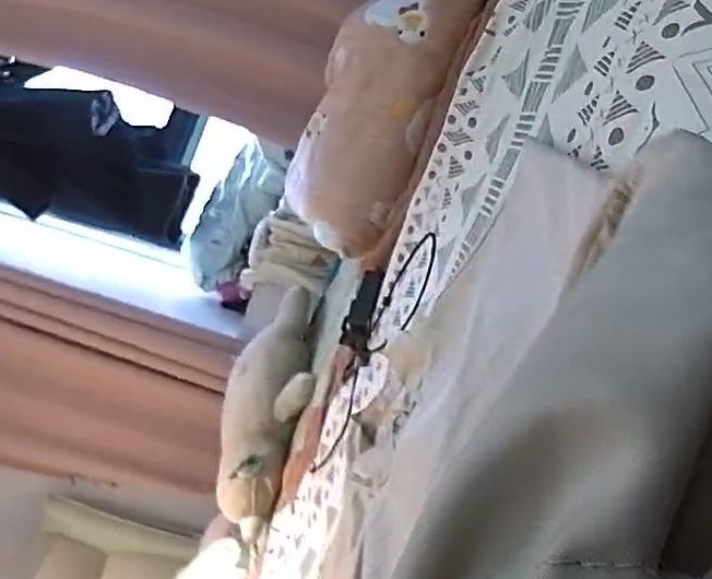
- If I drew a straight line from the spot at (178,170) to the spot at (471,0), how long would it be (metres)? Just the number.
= 1.44
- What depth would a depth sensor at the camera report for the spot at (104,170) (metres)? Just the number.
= 2.17
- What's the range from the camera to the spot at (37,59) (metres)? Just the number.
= 1.72
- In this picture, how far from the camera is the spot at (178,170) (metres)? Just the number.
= 2.34
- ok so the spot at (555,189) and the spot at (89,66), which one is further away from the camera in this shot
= spot at (89,66)
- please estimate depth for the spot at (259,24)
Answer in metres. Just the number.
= 1.75
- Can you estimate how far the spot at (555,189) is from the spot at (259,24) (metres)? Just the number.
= 1.48
